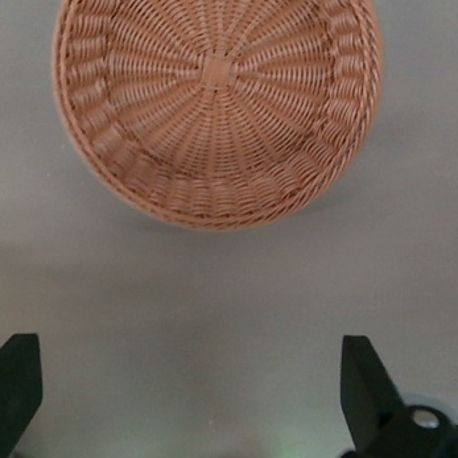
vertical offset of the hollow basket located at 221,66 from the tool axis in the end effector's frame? up 10.3 cm
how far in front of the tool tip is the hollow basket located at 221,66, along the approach about 35.1 cm
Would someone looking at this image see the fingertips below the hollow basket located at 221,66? yes
